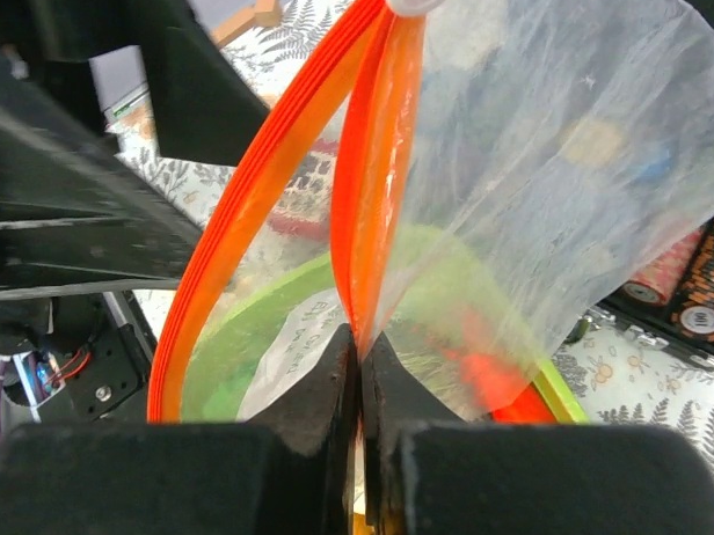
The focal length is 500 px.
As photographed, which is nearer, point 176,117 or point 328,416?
point 328,416

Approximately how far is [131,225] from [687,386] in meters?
0.43

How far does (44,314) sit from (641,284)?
19.45 inches

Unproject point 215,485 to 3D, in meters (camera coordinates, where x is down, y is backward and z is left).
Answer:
(0.014, -0.031, 0.009)

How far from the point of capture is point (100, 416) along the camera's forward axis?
1.604 feet

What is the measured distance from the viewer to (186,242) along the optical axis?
0.15m

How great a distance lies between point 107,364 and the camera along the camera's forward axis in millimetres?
502

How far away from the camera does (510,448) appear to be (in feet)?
0.11

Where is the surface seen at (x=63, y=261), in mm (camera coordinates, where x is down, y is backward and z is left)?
(-2, -156, 91)

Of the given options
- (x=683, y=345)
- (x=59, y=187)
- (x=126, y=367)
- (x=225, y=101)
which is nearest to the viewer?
(x=59, y=187)

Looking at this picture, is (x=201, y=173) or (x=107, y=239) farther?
(x=201, y=173)

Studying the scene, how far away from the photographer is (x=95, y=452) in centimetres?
3.3

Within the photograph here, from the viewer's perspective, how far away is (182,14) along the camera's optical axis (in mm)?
210

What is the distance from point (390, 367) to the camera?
10.5 cm

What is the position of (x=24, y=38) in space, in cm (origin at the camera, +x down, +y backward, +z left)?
(-8.1, -17.7, 11.7)

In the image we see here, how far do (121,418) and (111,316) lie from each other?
0.345 ft

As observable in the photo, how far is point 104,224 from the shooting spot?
0.482 feet

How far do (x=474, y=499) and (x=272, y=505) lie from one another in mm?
14

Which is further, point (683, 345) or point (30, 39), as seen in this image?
point (683, 345)

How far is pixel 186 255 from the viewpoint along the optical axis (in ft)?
0.49

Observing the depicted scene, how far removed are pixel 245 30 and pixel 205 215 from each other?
25.9cm

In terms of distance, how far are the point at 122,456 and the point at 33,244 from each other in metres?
0.15

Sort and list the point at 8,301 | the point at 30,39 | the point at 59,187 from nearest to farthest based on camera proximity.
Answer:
1. the point at 59,187
2. the point at 30,39
3. the point at 8,301
